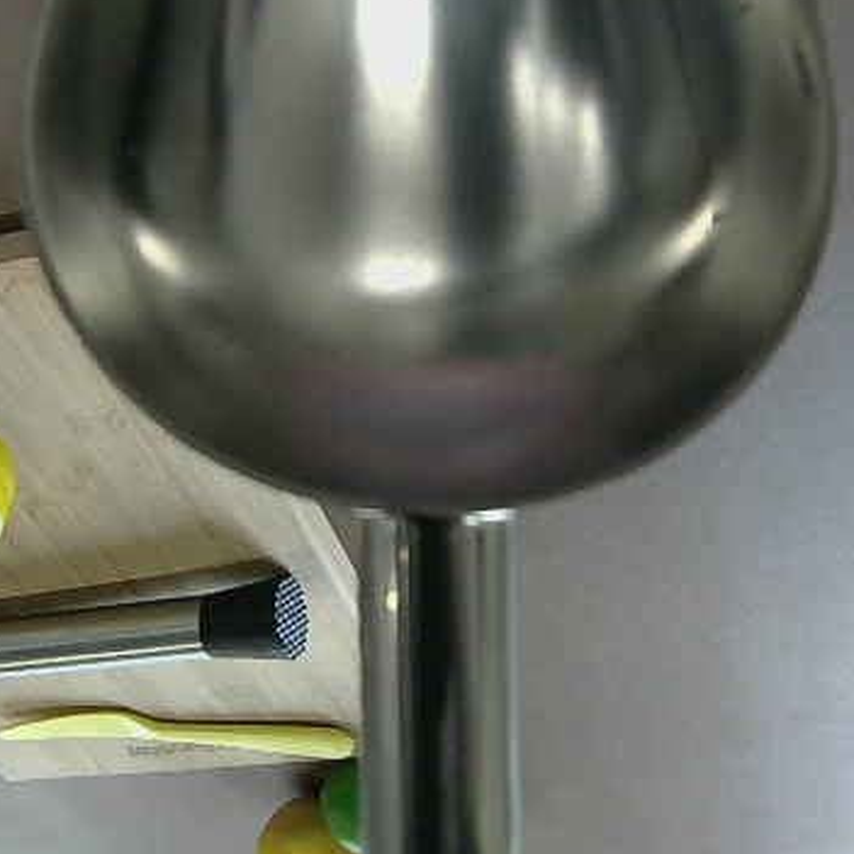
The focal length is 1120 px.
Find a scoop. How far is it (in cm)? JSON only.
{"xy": [431, 118], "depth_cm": 10.3}
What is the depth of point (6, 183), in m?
0.34
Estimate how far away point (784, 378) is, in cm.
36.8
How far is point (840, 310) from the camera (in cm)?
34.6
